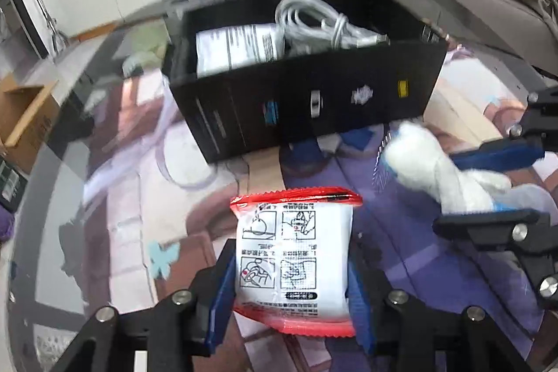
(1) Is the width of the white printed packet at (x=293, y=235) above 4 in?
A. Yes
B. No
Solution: B. No
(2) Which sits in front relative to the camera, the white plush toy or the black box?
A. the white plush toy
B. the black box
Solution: A. the white plush toy
